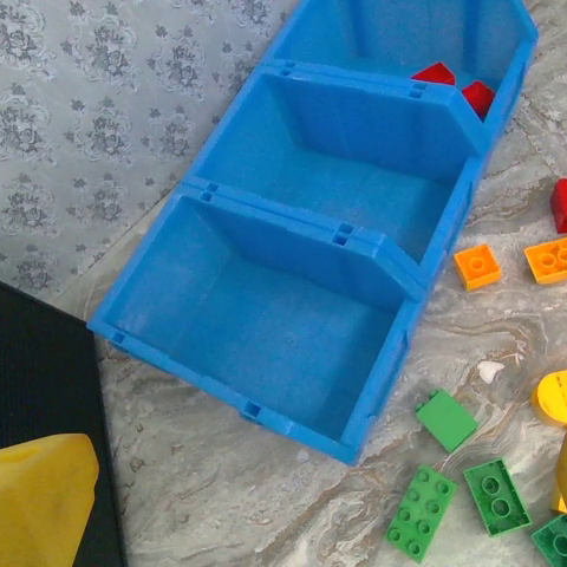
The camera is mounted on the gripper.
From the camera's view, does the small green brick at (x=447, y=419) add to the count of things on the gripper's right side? Yes.
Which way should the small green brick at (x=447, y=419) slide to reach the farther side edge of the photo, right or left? Left.
